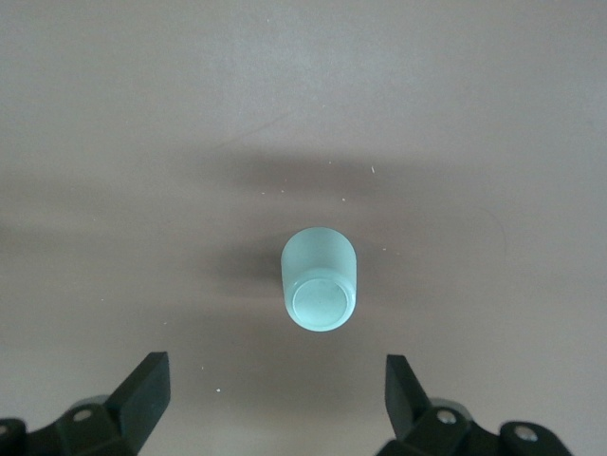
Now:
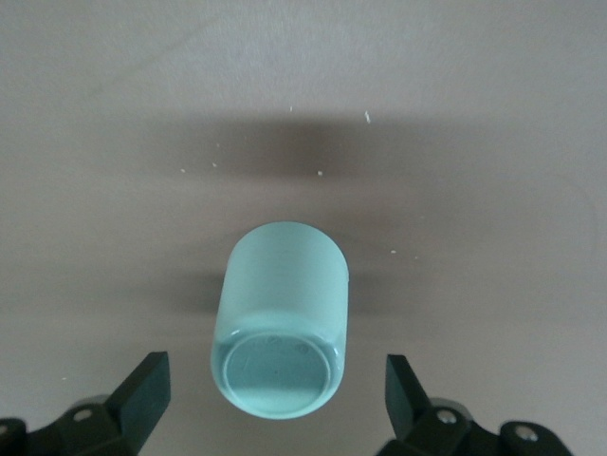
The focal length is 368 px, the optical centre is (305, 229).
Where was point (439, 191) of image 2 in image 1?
[413, 214]
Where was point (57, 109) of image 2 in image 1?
[195, 154]
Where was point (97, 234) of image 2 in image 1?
[205, 228]
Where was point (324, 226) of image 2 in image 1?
[344, 231]
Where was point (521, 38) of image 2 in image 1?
[459, 132]
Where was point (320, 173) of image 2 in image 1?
[343, 199]
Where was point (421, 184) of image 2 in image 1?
[403, 209]
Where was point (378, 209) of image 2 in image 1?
[377, 222]
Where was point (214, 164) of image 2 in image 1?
[282, 191]
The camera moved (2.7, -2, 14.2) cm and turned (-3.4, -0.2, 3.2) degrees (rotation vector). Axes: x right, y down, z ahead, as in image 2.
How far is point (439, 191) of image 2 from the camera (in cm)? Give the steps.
In image 1: (413, 214)
Lens distortion: small
With the camera's turn undone = (413, 214) rotated by (3.4, 0.2, -3.2) degrees = (413, 186)
Shift in x = 413 - 439 = -26 px
Pixels from centre = 413 - 305 = 108 px
Depth = (focal length * move right - pixels from centre * move ahead) / shift = (368 * 2.7 - 108 * 14.2) / (-26) = (993.6 - 1533.6) / (-26) = -540 / (-26) = 20.8 cm
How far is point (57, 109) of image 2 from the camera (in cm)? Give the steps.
In image 1: (195, 154)
Lens distortion: small
With the camera's turn undone = (195, 154) rotated by (3.4, 0.2, -3.2) degrees = (190, 137)
Shift in x = 190 - 57 = 133 px
Pixels from centre = 190 - 305 = -115 px
Depth = (focal length * move right - pixels from centre * move ahead) / shift = (368 * 2.7 - (-115) * 14.2) / 133 = (993.6 - (-1633)) / 133 = 2626.6 / 133 = 19.7 cm
